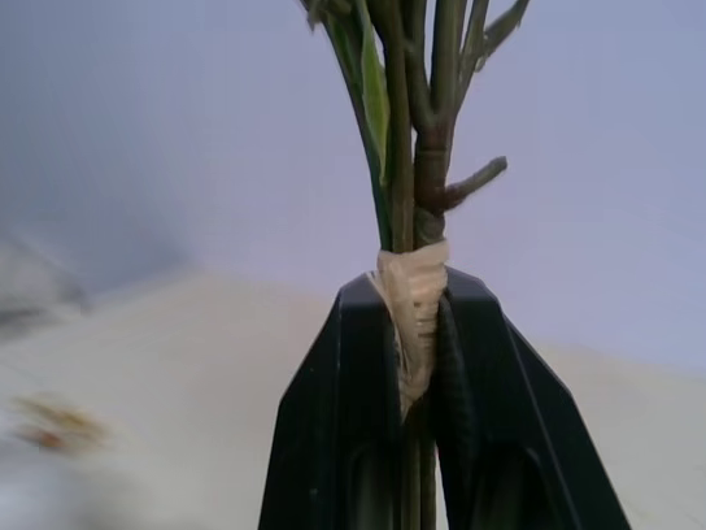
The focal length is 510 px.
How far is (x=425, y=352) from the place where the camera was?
0.076 m

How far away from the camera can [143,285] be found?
87.6cm

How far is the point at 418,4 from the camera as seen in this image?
7.3 cm

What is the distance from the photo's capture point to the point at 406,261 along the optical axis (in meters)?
0.081

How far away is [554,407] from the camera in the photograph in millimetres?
64

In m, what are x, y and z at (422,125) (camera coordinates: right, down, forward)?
(0.011, -0.022, 0.078)

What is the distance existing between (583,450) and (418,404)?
0.024 m

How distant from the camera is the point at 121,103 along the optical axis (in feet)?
2.726

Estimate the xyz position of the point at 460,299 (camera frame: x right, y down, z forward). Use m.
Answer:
(0.016, 0.005, 0.075)

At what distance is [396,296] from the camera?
0.078 metres

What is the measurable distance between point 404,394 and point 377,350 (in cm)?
1.5

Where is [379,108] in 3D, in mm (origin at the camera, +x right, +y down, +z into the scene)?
(4, -24, 80)

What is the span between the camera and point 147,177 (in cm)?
84.7

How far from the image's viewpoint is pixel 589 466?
0.198ft
